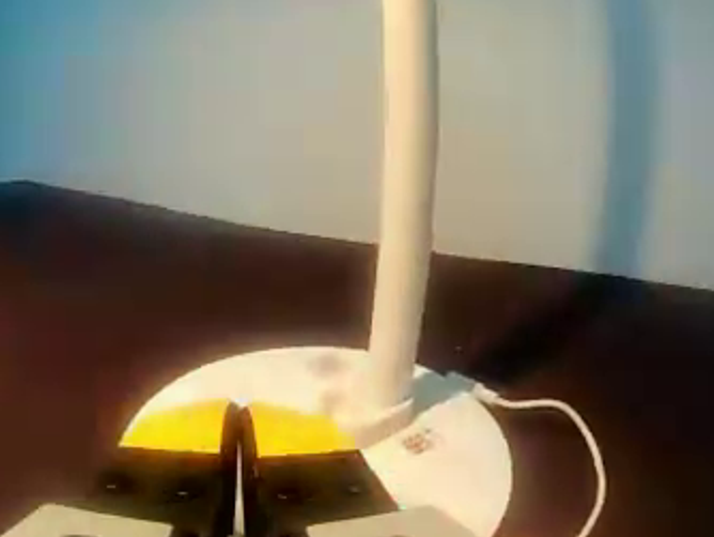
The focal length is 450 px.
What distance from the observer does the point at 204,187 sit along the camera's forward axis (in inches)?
20.28

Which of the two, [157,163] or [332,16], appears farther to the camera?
[157,163]

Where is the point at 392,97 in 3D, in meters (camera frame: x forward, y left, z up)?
(0.132, -0.012, 0.051)

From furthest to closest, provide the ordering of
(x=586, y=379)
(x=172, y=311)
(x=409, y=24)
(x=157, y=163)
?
(x=157, y=163) → (x=172, y=311) → (x=586, y=379) → (x=409, y=24)

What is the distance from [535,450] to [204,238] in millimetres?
362

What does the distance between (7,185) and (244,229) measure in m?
0.538

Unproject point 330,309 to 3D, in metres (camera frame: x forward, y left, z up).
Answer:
(0.303, 0.017, -0.027)

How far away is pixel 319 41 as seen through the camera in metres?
0.405

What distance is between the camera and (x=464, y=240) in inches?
16.38

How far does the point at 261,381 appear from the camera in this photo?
0.634ft

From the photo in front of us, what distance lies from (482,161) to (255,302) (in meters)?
0.232

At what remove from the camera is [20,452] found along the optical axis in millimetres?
135

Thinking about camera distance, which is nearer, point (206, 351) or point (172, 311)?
point (206, 351)

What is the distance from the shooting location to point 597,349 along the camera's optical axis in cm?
25.4

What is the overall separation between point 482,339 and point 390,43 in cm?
19.3

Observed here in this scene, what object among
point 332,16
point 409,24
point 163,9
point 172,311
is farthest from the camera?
point 163,9

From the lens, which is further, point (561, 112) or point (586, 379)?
point (561, 112)

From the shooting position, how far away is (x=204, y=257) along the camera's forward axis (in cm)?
37.9

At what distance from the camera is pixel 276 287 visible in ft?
1.086

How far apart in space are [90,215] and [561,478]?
54.6cm

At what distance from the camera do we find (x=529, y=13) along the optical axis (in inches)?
12.86

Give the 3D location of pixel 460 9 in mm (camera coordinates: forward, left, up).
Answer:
(347, -104, 219)

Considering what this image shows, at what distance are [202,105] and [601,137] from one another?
1.409 ft
